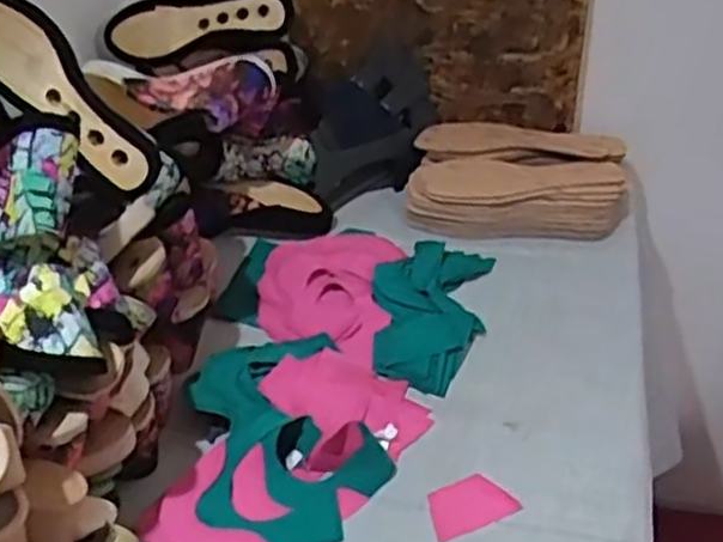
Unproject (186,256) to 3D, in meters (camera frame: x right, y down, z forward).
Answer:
(-0.178, -0.014, 0.891)

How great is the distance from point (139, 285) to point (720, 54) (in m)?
0.524

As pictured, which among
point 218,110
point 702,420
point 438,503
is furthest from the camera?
point 702,420

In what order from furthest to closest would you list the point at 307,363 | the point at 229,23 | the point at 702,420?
the point at 702,420 > the point at 229,23 > the point at 307,363

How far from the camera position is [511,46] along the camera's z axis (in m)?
1.105

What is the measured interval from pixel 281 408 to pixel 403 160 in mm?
462

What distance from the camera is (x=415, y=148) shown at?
115.4cm

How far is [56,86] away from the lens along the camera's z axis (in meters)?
0.810

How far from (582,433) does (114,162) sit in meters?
0.509

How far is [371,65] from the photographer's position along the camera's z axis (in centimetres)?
115.0

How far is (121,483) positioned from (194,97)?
17.19 inches

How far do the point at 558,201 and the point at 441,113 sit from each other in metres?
0.217

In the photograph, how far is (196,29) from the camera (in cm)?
110.5

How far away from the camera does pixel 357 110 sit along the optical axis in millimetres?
1147

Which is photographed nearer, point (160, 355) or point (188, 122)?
point (160, 355)

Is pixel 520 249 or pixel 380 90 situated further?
pixel 380 90

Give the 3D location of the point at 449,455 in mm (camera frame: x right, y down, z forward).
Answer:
(83, 175, 822)

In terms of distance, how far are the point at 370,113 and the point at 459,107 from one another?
11.6cm

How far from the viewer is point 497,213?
3.453ft

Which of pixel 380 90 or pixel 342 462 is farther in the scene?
pixel 380 90

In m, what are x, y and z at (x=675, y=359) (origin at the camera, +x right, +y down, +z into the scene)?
(0.468, 0.133, 1.309)

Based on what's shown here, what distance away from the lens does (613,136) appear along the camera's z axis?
3.563ft

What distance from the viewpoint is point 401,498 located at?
792mm
